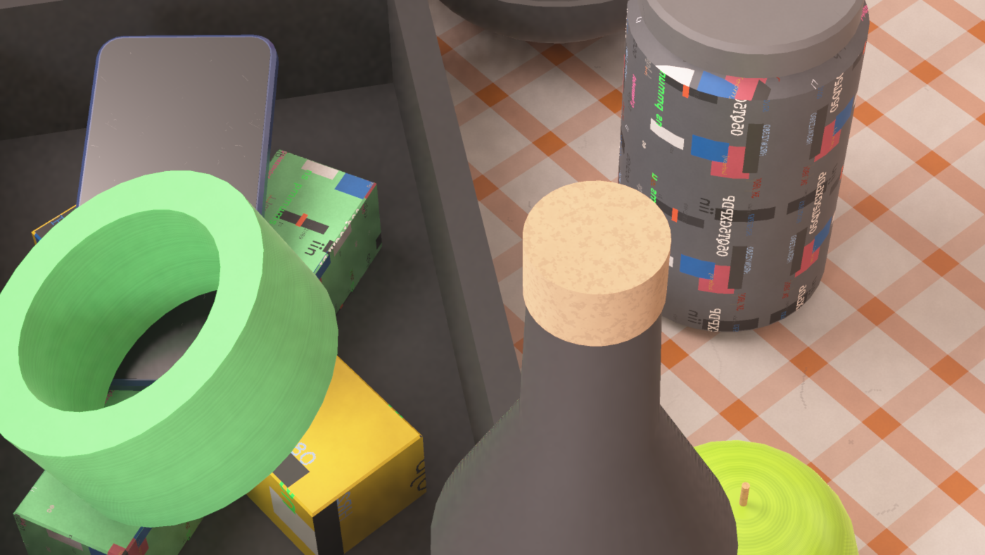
Input: Tell me the distance from the viewpoint to point (3, 528). Roughly is fine.
Output: 71 cm
Input: Compare point (468, 150) with point (731, 486): which one is closer to the camera?
Output: point (731, 486)
Input: What's the spatial distance between point (710, 298) and point (468, 150)? Roughly is fine.
Output: 14 cm
Input: How far is point (404, 295) from me, looking through this camera? Roughly is fine.
Output: 77 cm
Input: Between point (404, 295) and point (124, 539), how far is it? Roughly is fine.
Output: 16 cm
Input: please estimate depth for point (124, 539)
Roughly is fine.
Output: 66 cm
Input: Estimate depth: point (710, 298). Roughly is fine.
Output: 74 cm
